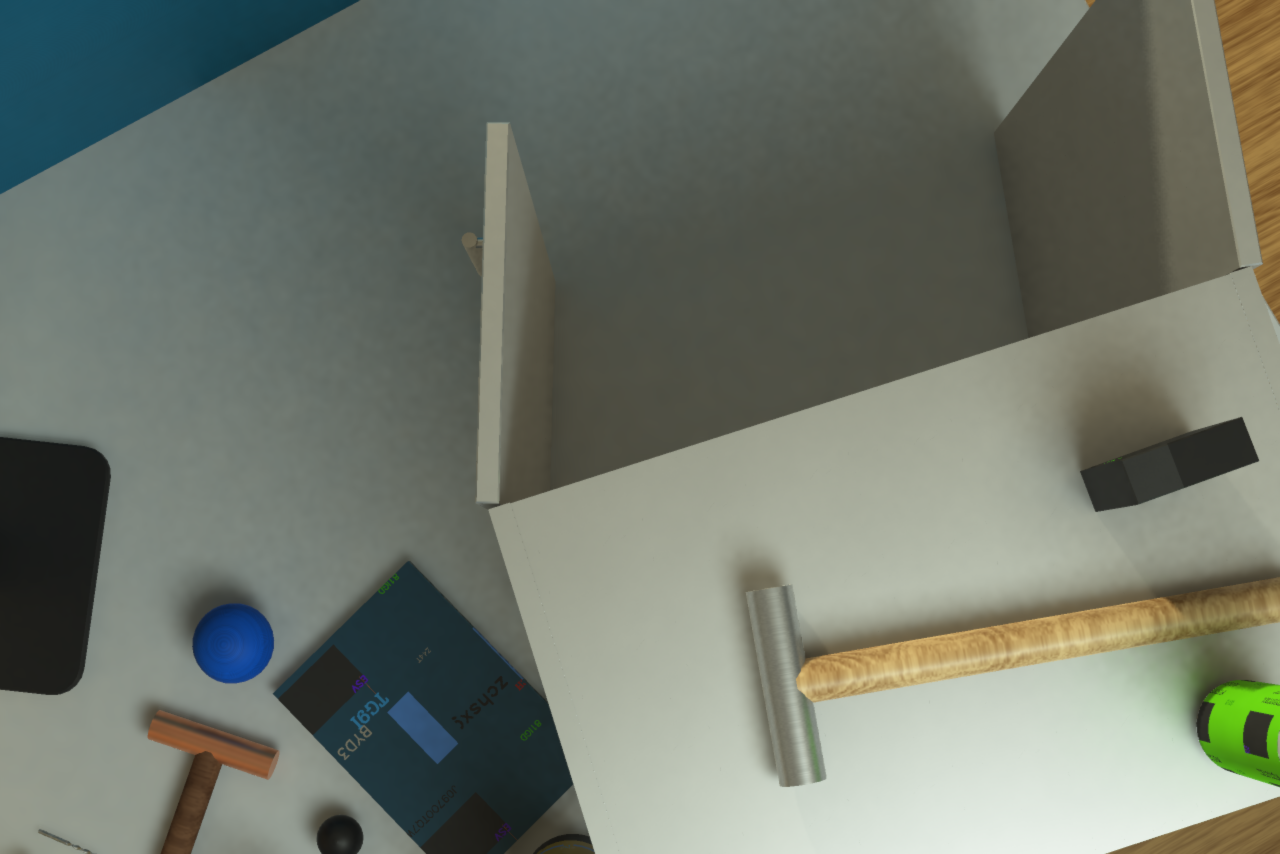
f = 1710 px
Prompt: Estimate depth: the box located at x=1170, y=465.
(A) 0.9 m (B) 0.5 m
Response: A

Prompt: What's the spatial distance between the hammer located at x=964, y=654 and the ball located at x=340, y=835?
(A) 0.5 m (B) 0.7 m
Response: B

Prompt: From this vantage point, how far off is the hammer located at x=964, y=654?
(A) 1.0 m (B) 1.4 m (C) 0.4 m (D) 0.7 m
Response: A

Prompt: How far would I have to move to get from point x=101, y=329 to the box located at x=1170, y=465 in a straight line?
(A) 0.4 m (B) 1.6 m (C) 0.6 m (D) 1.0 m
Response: D

